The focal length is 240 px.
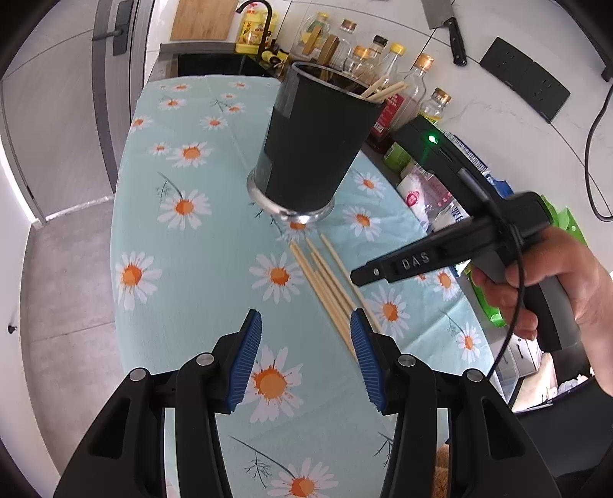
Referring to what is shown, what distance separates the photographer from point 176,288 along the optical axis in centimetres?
19.0

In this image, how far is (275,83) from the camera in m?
0.543

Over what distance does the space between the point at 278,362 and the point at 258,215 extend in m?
0.162

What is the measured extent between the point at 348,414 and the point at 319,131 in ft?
0.849

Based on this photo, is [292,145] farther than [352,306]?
No

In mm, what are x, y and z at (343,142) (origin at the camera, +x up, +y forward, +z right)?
(107, 203, 33)

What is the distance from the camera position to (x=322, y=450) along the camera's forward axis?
0.507ft

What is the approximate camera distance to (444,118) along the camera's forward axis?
14.14 inches

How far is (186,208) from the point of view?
0.238 meters

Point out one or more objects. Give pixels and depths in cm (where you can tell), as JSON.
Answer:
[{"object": "black holder cup", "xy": [314, 145], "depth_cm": 20.4}, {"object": "red-labelled bottle", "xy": [389, 114], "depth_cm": 40.8}, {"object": "pale teal cloth", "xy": [215, 238], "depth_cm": 23.2}, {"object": "cleaver", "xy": [455, 42]}]

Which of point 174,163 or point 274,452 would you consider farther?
point 174,163

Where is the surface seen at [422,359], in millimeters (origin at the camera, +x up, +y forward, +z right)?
(-121, 237, 134)

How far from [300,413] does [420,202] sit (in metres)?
0.356

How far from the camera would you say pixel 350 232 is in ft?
0.991

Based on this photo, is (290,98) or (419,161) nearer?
(419,161)

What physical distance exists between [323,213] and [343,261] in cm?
6.9

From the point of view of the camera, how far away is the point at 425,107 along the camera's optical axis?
0.342 m

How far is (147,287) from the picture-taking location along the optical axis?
0.180 meters
